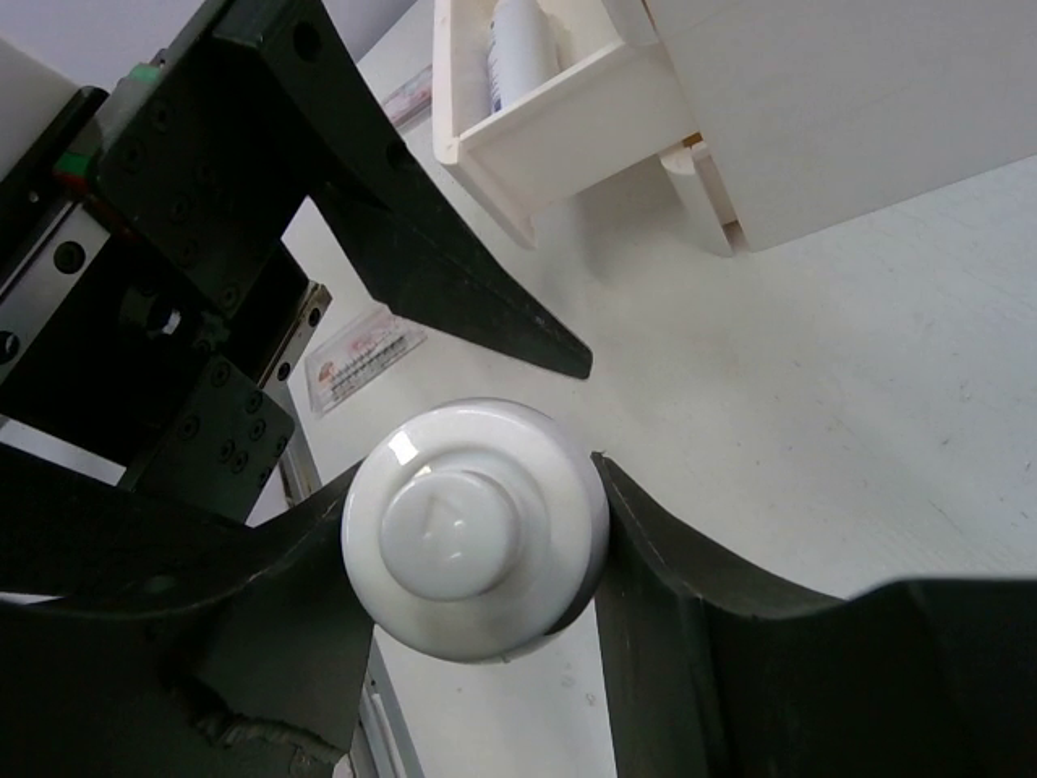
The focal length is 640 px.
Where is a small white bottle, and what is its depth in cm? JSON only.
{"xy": [477, 517], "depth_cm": 8.0}
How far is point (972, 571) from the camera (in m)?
0.258
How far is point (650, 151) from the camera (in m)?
0.328
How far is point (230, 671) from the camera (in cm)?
6.1
